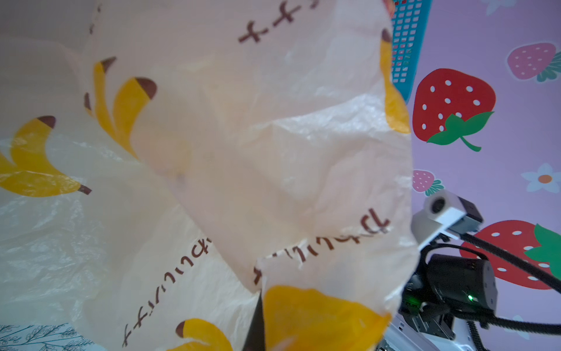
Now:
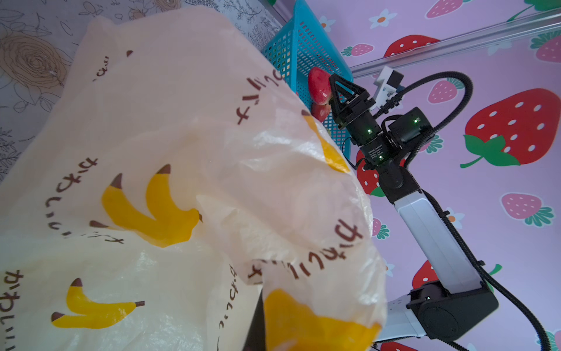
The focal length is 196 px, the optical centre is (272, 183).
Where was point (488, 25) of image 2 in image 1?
out of view
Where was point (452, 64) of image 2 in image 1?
out of view
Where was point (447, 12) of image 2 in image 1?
out of view
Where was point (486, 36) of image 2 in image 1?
out of view
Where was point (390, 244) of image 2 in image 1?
hidden
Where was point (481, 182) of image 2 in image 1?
out of view
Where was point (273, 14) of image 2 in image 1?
out of view
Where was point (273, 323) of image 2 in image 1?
on the gripper
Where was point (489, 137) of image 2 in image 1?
out of view
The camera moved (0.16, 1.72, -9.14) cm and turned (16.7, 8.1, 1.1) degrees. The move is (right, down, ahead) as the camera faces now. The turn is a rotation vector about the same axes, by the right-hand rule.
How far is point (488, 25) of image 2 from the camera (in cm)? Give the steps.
Match in image 1: out of view, so can't triangulate
Depth by eye ≈ 52.4 cm
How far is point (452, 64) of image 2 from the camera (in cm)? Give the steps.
Match in image 1: out of view, so can't triangulate
Depth by eye ≈ 59.3 cm
